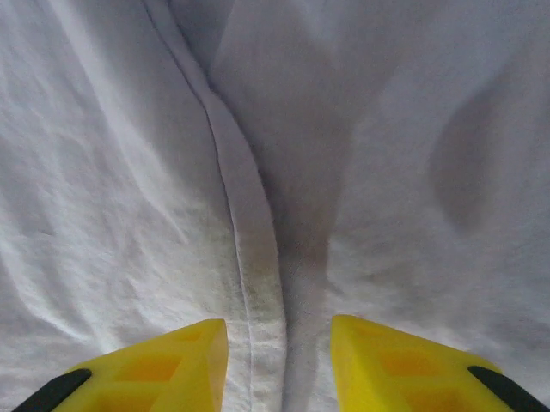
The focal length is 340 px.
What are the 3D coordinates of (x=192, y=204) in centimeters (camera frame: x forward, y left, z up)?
(10.3, 2.5, 0.1)

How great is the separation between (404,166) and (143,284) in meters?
0.098

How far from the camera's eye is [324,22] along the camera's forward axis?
0.086 metres

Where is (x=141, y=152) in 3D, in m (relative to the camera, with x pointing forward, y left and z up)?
(0.101, 0.041, 0.016)

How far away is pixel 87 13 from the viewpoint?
90mm

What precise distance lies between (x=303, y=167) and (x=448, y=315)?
6.5 cm

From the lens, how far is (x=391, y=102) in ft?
0.292

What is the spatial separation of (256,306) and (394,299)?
4.5 cm

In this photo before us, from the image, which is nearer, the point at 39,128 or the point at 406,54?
the point at 406,54

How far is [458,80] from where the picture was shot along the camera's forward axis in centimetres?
8.4

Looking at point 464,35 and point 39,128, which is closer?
point 464,35

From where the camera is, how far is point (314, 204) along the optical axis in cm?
10.3

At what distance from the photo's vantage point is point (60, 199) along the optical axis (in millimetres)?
120

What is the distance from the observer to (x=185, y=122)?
0.096 meters

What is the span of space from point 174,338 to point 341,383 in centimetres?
4.2

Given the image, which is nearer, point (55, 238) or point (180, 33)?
point (180, 33)

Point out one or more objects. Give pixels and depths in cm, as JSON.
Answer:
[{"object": "shirt", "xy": [387, 129], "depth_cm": 9.1}]

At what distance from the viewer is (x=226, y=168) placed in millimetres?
98
